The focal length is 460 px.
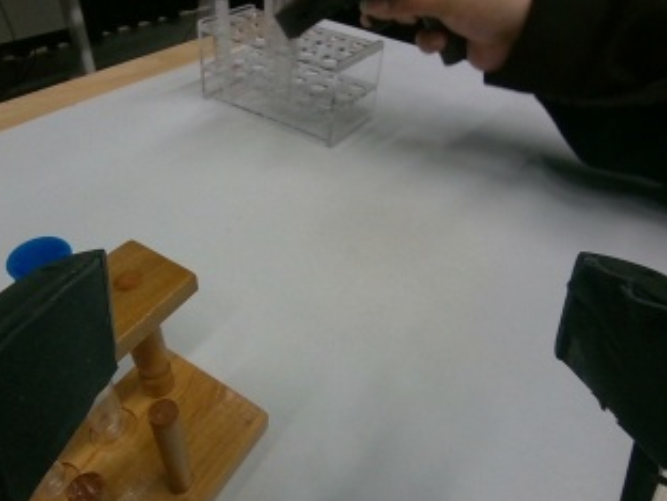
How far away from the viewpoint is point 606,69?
0.334 meters

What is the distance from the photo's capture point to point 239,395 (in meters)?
0.212

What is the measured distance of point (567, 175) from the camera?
415 millimetres

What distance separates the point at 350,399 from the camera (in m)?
0.234

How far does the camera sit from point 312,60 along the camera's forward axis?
0.384 meters

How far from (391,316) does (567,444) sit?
106mm

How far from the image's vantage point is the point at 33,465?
62 millimetres

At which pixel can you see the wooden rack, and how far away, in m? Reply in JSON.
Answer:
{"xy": [160, 348], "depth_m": 0.186}

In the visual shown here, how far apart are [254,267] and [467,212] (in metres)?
0.171

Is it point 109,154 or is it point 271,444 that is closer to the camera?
point 271,444

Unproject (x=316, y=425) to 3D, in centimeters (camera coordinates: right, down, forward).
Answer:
(-0.9, 8.4, 22.1)

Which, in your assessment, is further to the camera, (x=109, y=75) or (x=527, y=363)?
(x=109, y=75)

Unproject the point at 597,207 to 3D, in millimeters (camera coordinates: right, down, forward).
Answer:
(207, -34, 383)

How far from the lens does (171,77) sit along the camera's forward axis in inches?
19.39

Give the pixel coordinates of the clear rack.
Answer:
(293, 69)

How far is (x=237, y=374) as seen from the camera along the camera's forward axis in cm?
23.6

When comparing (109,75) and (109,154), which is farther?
(109,75)

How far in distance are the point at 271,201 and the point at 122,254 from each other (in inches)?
7.21

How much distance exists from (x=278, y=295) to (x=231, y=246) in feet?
0.176
